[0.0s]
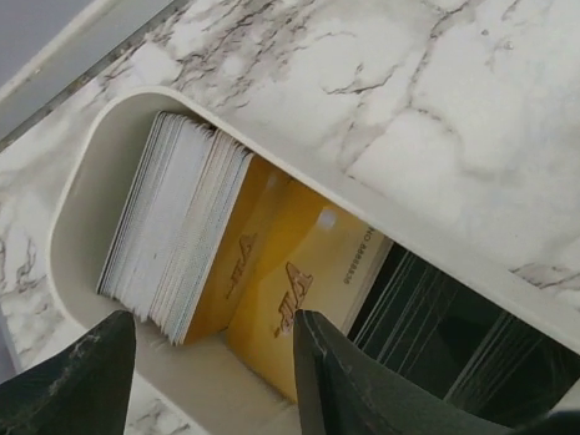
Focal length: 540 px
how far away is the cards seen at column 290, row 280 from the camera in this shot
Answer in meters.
0.234 metres
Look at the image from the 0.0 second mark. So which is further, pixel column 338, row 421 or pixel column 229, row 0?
pixel column 229, row 0
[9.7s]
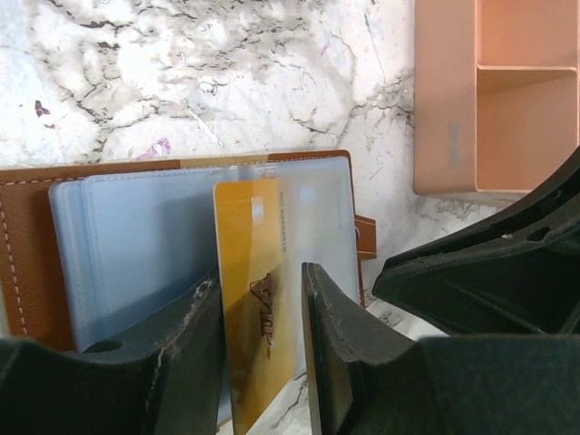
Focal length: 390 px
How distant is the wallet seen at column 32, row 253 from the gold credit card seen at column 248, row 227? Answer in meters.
0.064 metres
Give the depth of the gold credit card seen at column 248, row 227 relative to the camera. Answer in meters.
0.135 metres
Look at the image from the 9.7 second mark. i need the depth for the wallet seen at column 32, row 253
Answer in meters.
0.105 metres
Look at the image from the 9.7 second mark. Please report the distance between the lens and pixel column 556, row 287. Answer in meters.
0.155 metres
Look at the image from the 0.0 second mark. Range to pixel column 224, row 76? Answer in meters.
0.275 metres
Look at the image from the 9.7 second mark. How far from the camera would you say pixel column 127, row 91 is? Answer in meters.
0.131 metres
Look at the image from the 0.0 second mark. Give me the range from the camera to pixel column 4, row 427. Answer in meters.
0.066 metres
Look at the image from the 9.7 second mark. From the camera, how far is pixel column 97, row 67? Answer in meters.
0.124 metres
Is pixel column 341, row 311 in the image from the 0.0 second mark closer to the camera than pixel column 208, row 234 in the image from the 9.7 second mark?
no
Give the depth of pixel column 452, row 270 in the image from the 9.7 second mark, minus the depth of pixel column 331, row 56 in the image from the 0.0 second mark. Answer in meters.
-0.077 metres
